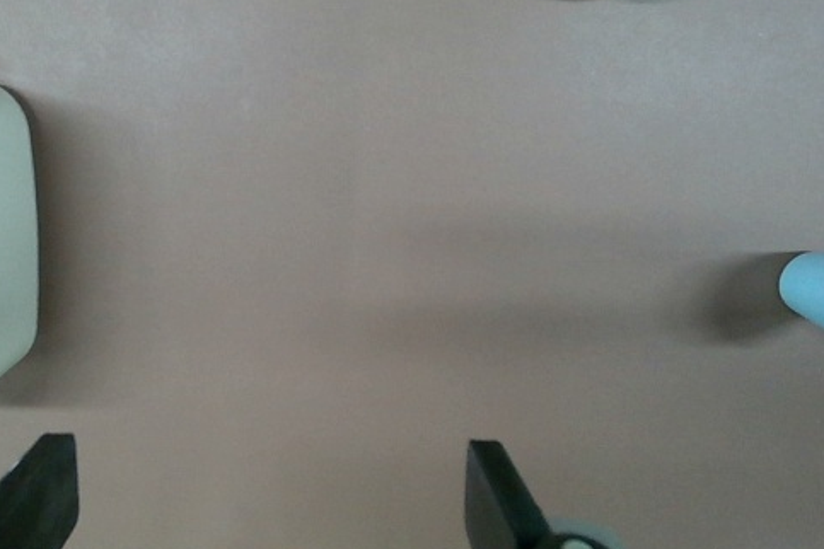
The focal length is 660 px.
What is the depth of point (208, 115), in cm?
56.4
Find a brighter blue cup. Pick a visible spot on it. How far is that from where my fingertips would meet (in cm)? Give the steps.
Where the fingertips would meet: pixel (272, 475), depth ≈ 16.4 cm
Brighter blue cup: pixel (818, 278), depth ≈ 54.0 cm
Ahead = object depth - fingertip depth = 54.0 - 16.4 = 37.6 cm
Right of the fingertips ≈ 42.6 cm
Down from the fingertips ≈ -1.8 cm
Total distance = √(ahead² + right² + down²) = √(37.6² + 42.6² + (-1.8)²) = 56.8 cm
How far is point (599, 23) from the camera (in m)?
0.55
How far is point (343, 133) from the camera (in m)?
0.57
